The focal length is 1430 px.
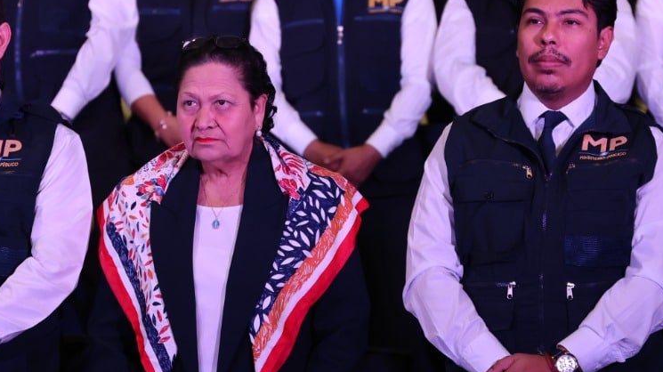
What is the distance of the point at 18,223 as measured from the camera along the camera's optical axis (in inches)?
126

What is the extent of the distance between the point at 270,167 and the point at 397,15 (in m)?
1.54

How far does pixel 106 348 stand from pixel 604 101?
123cm

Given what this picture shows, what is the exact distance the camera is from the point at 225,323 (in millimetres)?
2966

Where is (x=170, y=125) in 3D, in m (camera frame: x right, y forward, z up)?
(-0.51, 4.50, 0.19)

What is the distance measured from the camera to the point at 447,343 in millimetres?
3087

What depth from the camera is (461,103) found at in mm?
4196

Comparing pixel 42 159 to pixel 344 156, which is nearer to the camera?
pixel 42 159

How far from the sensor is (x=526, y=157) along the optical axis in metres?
3.18

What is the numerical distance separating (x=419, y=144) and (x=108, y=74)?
102 cm

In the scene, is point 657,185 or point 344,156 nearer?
point 657,185

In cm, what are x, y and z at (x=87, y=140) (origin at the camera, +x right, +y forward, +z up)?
(-79, 461, 15)

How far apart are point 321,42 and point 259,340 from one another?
1.72 metres

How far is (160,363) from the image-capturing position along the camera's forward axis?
2.99 m

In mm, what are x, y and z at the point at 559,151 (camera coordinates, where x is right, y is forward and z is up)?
(504, 3180, 76)

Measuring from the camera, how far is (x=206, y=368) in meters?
3.01

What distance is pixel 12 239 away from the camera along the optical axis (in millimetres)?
3186

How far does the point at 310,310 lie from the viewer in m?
3.07

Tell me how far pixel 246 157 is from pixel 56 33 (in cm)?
166

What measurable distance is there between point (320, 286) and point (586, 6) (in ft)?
2.86
